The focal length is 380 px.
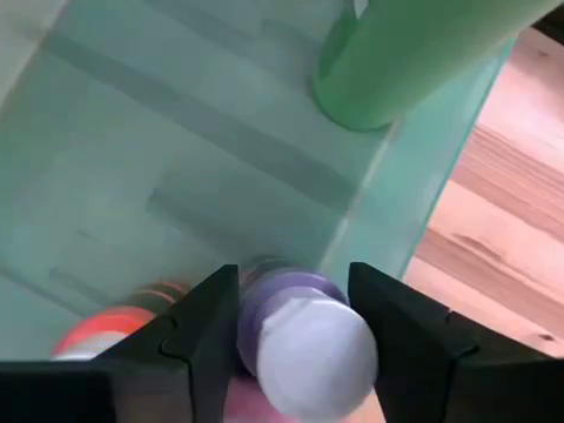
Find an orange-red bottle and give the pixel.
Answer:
[105, 335]

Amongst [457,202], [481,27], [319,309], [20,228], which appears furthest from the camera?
[457,202]

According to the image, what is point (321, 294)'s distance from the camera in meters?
0.09

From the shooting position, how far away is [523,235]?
0.20 meters

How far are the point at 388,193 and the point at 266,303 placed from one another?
118 mm

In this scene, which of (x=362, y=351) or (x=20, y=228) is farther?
(x=20, y=228)

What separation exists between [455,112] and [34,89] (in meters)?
0.20

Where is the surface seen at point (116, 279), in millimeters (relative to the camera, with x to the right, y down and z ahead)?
(-75, 31, 170)

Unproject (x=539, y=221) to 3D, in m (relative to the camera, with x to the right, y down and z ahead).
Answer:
(0.132, 0.005, 0.200)

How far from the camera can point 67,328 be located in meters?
0.17

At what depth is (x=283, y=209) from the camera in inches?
7.17

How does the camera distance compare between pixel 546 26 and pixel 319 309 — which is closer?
pixel 319 309

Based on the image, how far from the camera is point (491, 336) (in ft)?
0.21

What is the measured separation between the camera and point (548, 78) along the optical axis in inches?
8.12

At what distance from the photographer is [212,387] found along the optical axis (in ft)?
0.23

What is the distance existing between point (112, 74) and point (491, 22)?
0.15 m

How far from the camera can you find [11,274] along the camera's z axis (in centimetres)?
16.3

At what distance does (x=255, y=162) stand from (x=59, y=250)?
0.10m
